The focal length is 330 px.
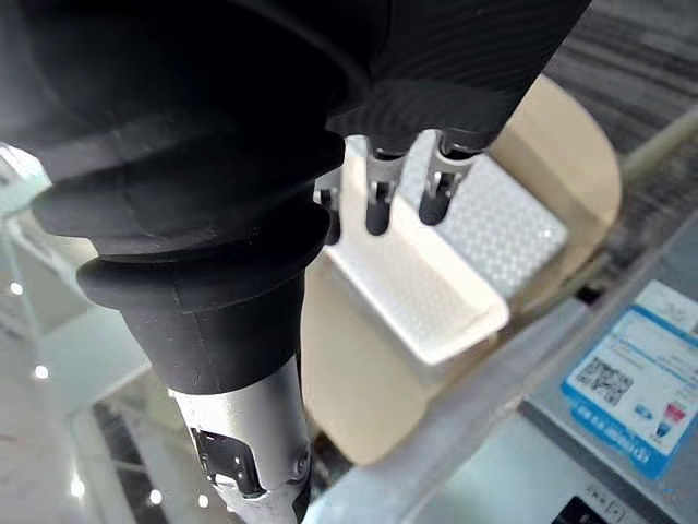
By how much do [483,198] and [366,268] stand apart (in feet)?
0.859

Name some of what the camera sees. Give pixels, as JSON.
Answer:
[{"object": "basket", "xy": [437, 274]}]

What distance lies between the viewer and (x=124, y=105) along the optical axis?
37 mm

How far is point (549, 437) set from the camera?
0.183 metres

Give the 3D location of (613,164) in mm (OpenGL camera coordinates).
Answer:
(249, 102, -299)

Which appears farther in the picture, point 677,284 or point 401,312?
point 401,312

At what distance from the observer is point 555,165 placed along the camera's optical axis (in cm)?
34.0

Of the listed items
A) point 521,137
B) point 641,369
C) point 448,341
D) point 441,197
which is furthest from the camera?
point 448,341

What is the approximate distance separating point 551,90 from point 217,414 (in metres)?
0.395

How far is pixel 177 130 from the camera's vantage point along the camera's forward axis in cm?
4.1

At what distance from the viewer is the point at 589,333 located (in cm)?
22.2

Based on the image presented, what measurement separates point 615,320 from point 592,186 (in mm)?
162

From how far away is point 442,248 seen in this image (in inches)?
13.03

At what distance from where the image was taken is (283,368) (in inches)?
2.58

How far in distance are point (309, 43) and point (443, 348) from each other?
536 mm

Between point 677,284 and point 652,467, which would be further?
point 677,284

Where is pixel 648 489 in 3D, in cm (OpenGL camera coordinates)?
(15.8, -10.9, -16.5)

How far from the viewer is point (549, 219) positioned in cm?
35.5
